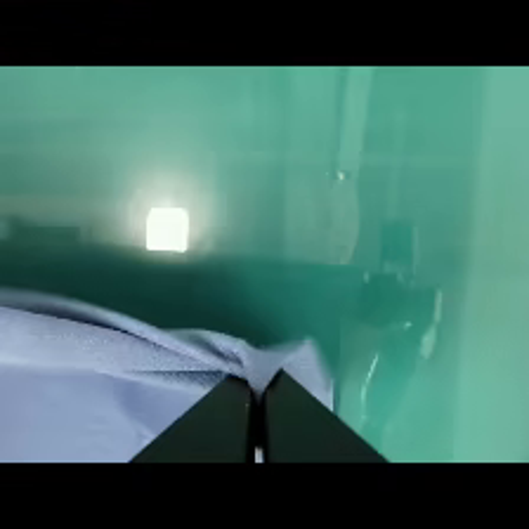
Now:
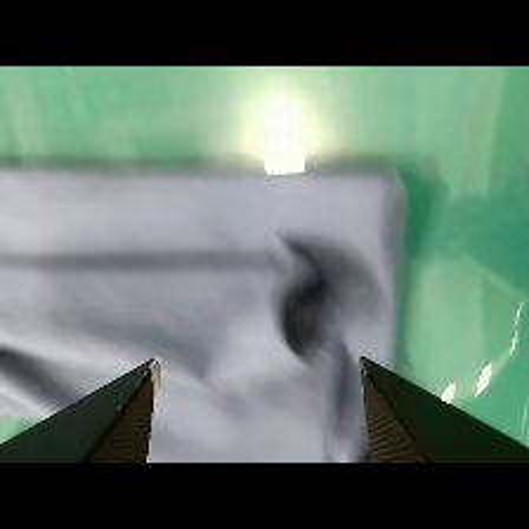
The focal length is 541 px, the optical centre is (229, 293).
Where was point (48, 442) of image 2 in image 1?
on the gripper
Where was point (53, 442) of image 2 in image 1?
on the gripper
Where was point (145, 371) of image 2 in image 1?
on the gripper
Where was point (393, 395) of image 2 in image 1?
on the gripper
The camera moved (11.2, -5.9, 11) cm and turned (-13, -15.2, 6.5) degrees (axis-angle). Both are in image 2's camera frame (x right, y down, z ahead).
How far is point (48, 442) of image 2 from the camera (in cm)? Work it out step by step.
Match in image 1: it moves with the camera, so can't triangulate
Depth by eye ≈ 10.9 cm
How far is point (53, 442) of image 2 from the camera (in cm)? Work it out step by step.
Match in image 1: it moves with the camera, so can't triangulate
Depth by eye ≈ 10.9 cm
